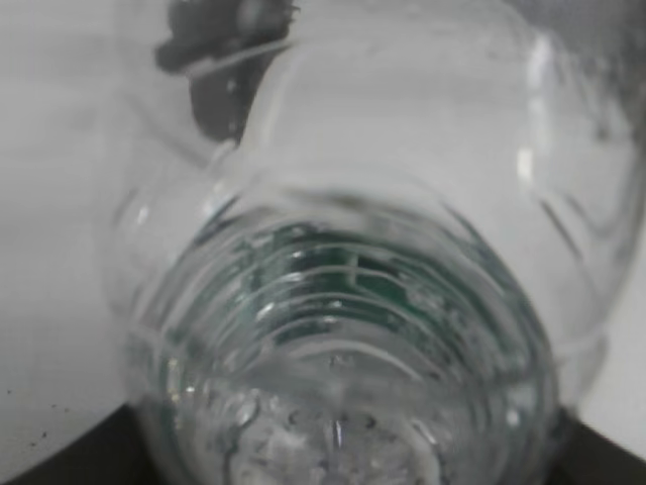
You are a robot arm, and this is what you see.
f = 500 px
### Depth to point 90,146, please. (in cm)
25.6 centimeters.

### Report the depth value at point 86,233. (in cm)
21.0 centimeters.

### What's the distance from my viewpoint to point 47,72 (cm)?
30.9 centimeters.

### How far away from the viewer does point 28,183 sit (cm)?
23.0 centimeters.

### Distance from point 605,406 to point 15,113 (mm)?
308 millimeters.

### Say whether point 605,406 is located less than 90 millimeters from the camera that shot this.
No.

